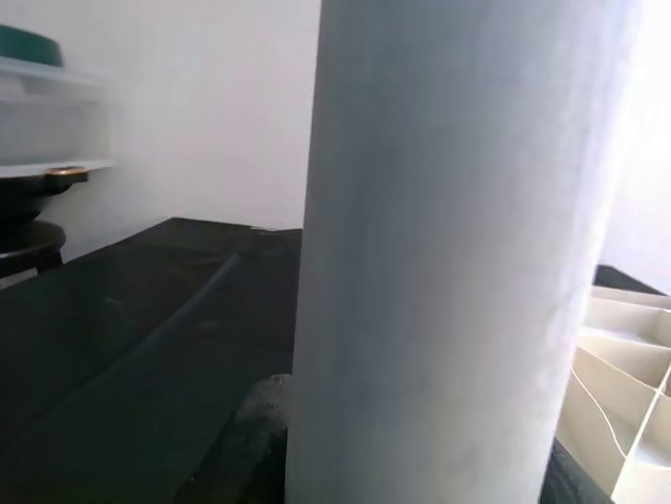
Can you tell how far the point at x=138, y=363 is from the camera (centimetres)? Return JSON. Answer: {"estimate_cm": 35.7}
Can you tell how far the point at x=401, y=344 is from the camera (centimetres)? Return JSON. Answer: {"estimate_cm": 5.2}
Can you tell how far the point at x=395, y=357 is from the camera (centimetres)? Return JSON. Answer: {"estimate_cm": 5.3}
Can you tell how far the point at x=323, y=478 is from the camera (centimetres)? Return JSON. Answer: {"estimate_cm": 6.1}
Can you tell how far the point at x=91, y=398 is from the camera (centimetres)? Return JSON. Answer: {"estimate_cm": 31.2}
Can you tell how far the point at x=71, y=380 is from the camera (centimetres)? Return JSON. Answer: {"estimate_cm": 33.0}
